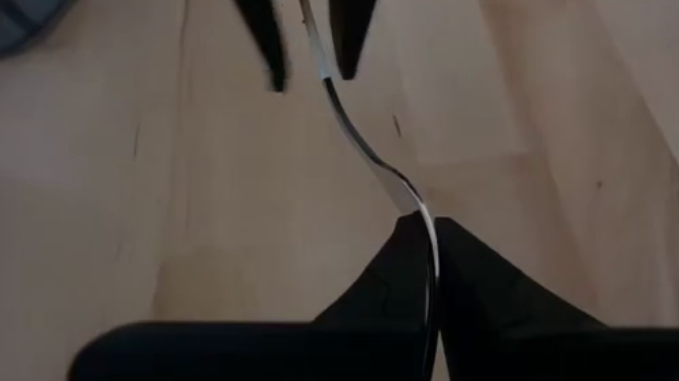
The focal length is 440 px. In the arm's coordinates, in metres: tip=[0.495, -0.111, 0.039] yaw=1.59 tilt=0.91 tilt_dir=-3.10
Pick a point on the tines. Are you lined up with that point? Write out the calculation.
Tines: pixel (430, 233)
Spot straight below the gripper: (431, 287)
Gap right in the image: about -0.001 m
Gap up in the image: about -0.004 m
Image right, in the arm's axes = (cos(yaw), sin(yaw)) = (cos(1.59), sin(1.59)) = (-0.019, 1.000)
Image up, in the arm's axes = (-sin(yaw), cos(yaw)) = (-1.000, -0.019)
Move = gap right * image right + gap up * image up = -0.001 * (-0.019, 1.000) + (-0.004) * (-1.000, -0.019) = (0.004, -0.001) m
Target = tip + move = (0.495, -0.111) + (0.004, -0.001) = (0.499, -0.112) m
Distance to move = sqrt(0.004^2 + (-0.001)^2) = 0.004 m
Lined up (within 0.02 m)? 0.004 < 0.02, so yes
